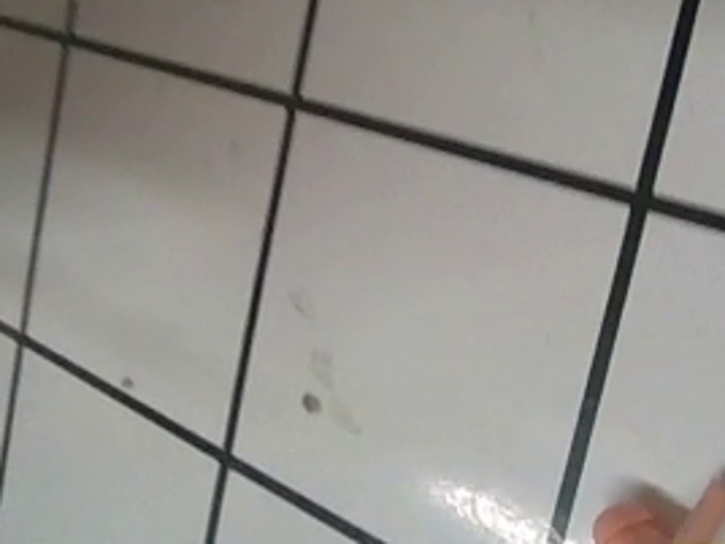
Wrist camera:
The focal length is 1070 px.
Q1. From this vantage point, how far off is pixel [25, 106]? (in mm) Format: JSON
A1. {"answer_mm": 351}

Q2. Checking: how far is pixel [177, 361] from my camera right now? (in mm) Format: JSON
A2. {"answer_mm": 311}

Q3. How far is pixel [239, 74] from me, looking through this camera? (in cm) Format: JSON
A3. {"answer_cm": 28.9}

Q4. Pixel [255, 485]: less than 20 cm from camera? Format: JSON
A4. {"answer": false}

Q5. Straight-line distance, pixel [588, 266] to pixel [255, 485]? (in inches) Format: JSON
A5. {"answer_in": 4.6}

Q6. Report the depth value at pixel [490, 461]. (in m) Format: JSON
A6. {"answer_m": 0.245}

